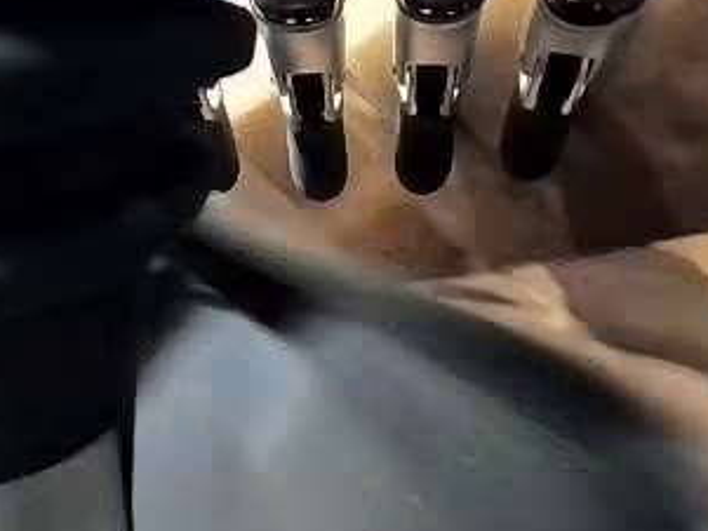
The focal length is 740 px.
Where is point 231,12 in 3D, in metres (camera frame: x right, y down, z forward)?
(-0.010, -0.021, 0.064)

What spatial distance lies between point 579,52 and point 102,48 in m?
0.095

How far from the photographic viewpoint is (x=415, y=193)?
172 millimetres

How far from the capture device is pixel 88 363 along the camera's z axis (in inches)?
2.56

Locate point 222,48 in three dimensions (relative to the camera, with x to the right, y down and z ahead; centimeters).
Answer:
(-1.1, -1.8, 6.4)

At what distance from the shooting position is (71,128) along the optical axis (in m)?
0.054

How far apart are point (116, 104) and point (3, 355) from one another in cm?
2.2

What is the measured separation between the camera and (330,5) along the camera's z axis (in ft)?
0.429

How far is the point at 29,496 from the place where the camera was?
6.8 centimetres

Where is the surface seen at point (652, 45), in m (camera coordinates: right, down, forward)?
(0.061, -0.045, 0.152)

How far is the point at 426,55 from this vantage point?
14.1cm

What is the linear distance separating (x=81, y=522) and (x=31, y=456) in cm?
1.1

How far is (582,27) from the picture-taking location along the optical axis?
121 mm

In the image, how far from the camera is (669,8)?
0.148m

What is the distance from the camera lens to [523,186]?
0.560 feet

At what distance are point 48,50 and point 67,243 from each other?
0.045ft
